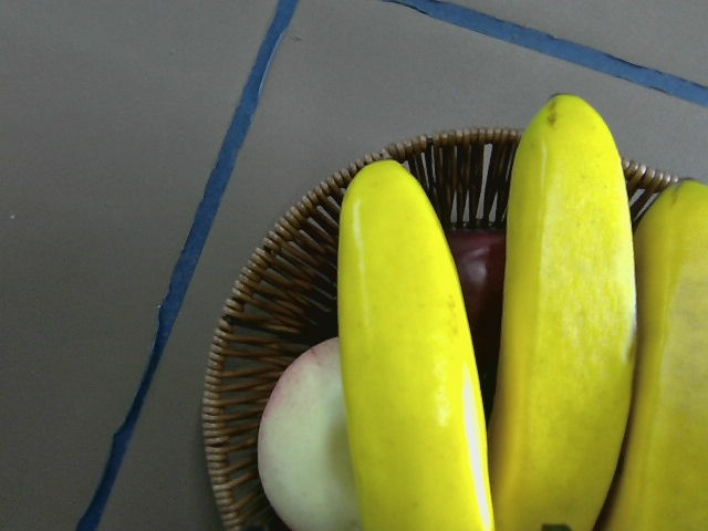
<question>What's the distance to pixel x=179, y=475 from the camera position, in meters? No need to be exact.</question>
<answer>Approx. 0.25 m.</answer>
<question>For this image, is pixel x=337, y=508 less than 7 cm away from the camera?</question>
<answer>No.</answer>
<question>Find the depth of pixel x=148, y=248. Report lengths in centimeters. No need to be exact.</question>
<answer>Approx. 26 cm.</answer>
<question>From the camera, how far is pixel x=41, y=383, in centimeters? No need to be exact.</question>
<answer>Approx. 26 cm.</answer>
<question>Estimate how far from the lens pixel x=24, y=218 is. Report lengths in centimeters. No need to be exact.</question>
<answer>Approx. 27 cm.</answer>
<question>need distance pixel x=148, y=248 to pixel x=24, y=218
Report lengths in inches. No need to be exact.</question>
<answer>Approx. 3 in.</answer>
